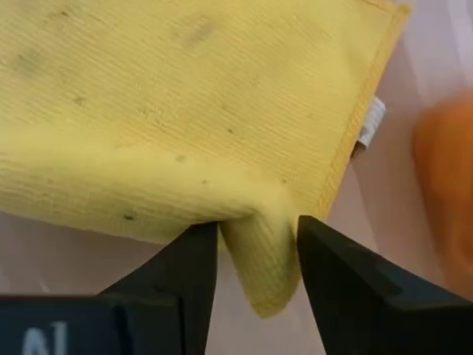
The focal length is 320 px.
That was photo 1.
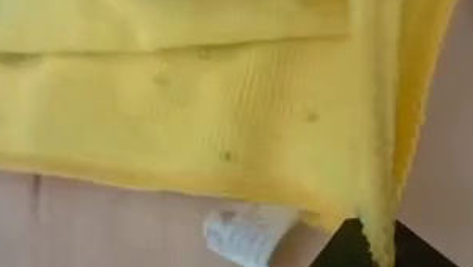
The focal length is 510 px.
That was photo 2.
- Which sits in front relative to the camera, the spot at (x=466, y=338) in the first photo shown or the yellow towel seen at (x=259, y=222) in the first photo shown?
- the spot at (x=466, y=338) in the first photo shown
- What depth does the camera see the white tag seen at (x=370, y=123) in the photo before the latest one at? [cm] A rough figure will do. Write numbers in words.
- fourteen centimetres
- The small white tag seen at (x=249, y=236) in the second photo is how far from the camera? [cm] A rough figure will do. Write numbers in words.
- fifteen centimetres
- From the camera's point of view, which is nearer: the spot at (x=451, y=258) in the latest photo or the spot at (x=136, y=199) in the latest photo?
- the spot at (x=451, y=258) in the latest photo
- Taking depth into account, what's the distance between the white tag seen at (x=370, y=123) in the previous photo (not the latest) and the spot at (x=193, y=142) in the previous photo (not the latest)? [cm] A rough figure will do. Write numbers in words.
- eight centimetres
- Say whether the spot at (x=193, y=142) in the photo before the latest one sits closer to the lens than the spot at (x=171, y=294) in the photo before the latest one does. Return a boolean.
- false
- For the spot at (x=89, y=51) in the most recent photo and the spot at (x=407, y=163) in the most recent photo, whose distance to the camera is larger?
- the spot at (x=89, y=51) in the most recent photo
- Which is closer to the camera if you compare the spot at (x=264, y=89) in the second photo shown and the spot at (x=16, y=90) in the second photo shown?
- the spot at (x=264, y=89) in the second photo shown
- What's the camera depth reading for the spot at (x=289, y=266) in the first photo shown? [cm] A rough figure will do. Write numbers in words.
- ten centimetres
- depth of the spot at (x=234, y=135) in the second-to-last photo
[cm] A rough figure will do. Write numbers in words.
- twelve centimetres
